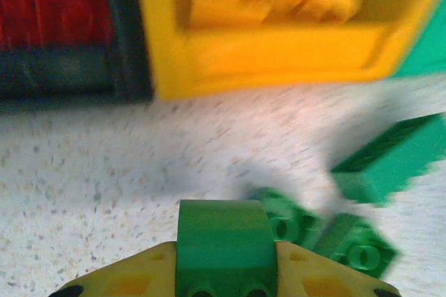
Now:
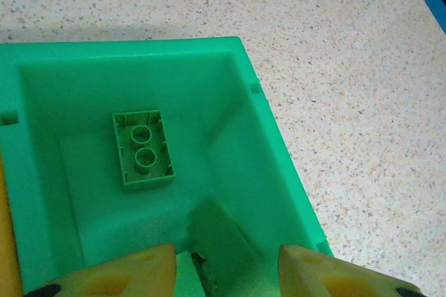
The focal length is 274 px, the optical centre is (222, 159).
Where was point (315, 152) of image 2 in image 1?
out of view
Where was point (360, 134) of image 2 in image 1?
out of view
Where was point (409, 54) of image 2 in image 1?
out of view
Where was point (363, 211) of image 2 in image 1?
out of view
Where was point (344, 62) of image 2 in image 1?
out of view
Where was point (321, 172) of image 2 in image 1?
out of view
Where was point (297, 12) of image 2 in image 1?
out of view
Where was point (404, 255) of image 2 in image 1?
out of view
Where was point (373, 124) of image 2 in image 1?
out of view
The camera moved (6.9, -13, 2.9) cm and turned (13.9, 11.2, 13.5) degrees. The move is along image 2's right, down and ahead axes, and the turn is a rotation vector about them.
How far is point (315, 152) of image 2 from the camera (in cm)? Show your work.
Same point in image 1: out of view, so can't triangulate
Estimated depth ≈ 24.7 cm
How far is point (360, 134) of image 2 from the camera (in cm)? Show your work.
Same point in image 1: out of view, so can't triangulate
Estimated depth ≈ 27.4 cm
